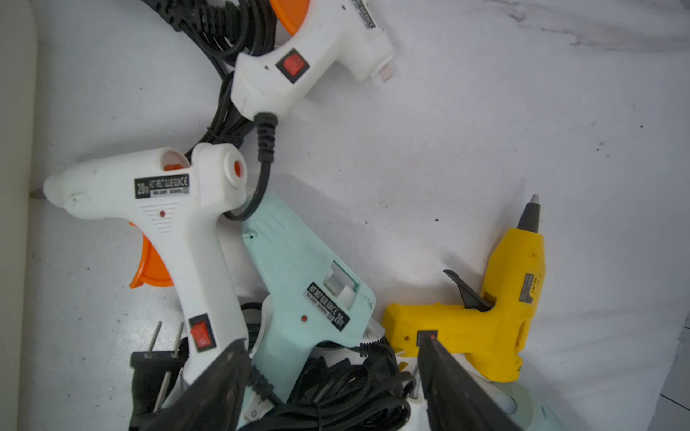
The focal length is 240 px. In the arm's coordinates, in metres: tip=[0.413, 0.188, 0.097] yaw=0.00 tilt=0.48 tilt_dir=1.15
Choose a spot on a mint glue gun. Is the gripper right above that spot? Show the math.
Mint glue gun: at (298, 268)
Spot straight below the gripper: (323, 314)
Gap right in the image ≈ -0.013 m
Gap up in the image ≈ 0.023 m
Image right, in the arm's axes = (cos(yaw), sin(yaw)) = (cos(0.00), sin(0.00)) = (1.000, 0.000)
Image up, in the arm's axes = (-sin(yaw), cos(yaw)) = (0.000, 1.000)
Move = gap right × image right + gap up × image up = -0.013 × (1.000, 0.000) + 0.023 × (0.000, 1.000) = (-0.013, 0.023) m
Target = tip + move = (0.413, 0.188) + (-0.013, 0.023) = (0.400, 0.211) m
Length of the move = √((-0.013)² + 0.023²) = 0.026 m
Lined up (within 0.02 m)? 0.026 ≥ 0.02, so no
